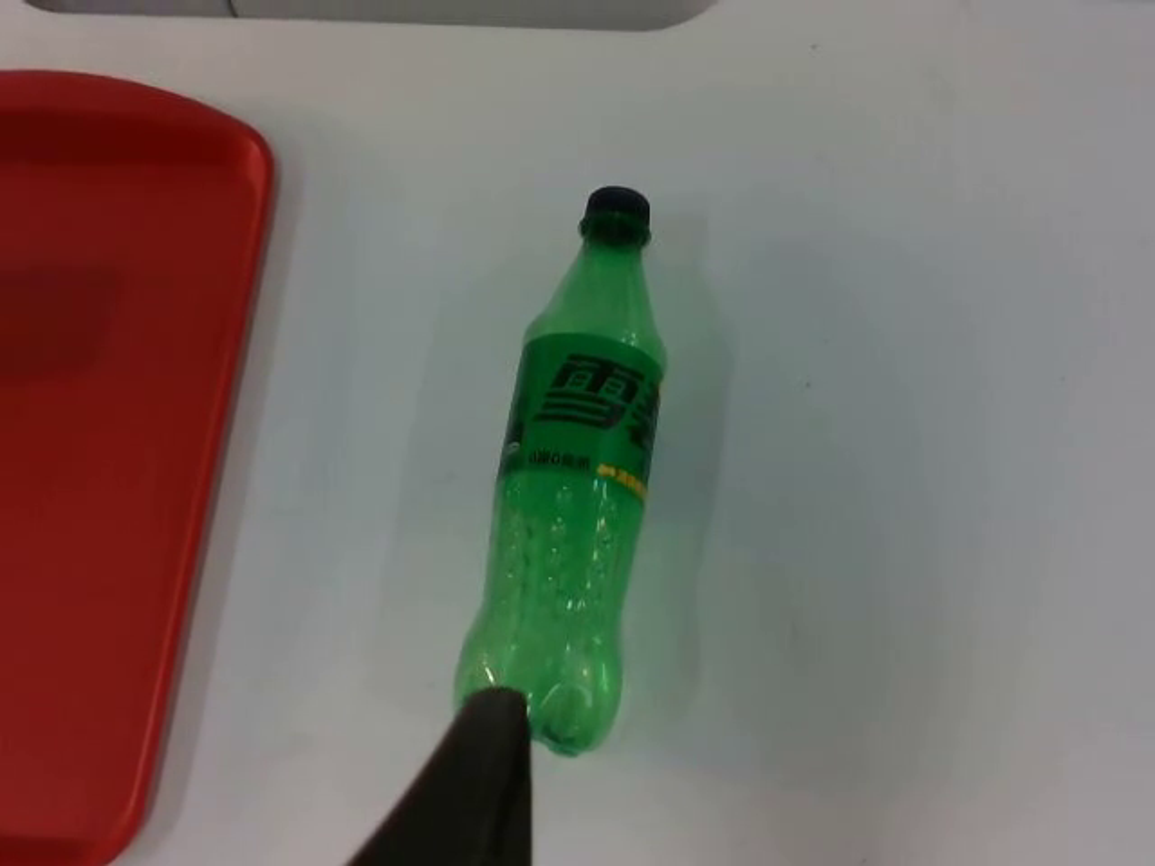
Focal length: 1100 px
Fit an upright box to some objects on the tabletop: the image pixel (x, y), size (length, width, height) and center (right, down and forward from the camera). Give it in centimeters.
1. green plastic bottle: [569, 509], [23.5, 5.8, 6.2], [0.3, 0.8, 45.0] cm

